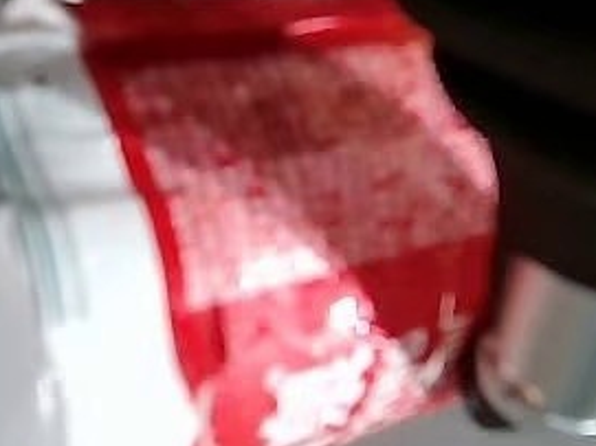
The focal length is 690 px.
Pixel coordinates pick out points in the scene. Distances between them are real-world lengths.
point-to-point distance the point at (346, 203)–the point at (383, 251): 0.4 inches.
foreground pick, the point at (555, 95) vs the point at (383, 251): The point at (555, 95).
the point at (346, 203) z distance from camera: 3.7 inches.
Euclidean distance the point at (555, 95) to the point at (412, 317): 1.8 inches.
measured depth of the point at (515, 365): 3.7 inches.
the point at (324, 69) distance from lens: 4.0 inches.
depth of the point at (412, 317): 4.1 inches.
